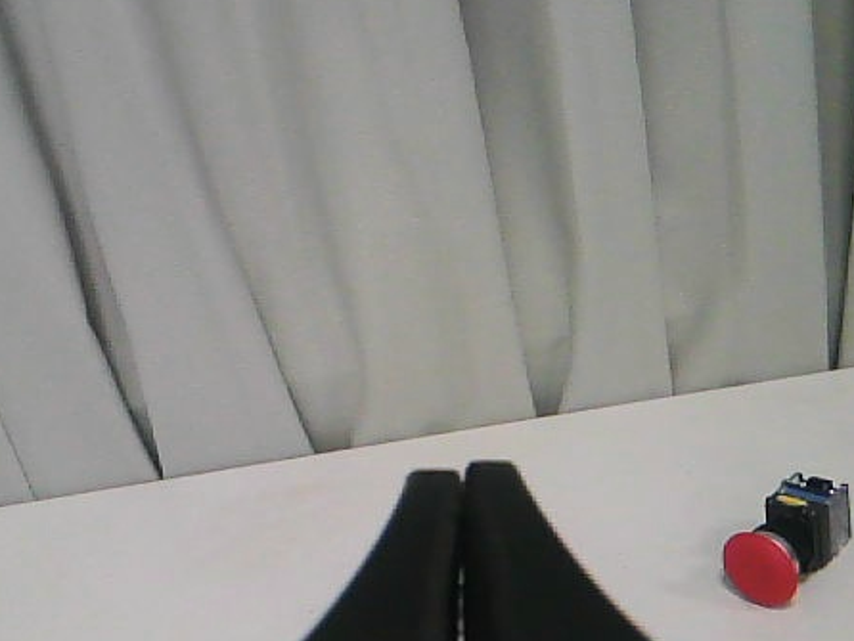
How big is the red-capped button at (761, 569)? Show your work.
True size ~ 3.6 cm
Opposite edges: (724, 569), (799, 569)
Apparent size = 799 - 724 = 75 px
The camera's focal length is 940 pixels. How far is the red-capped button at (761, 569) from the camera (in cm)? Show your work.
Depth = focal length * true size / apparent size = 940 * 3.6 / 75 = 45.1 cm
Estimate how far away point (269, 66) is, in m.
0.593
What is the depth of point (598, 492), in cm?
60.2
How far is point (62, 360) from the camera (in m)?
0.652
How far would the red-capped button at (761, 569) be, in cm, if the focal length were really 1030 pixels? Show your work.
Depth = focal length * true size / apparent size = 1030 * 3.6 / 75 = 49.4 cm
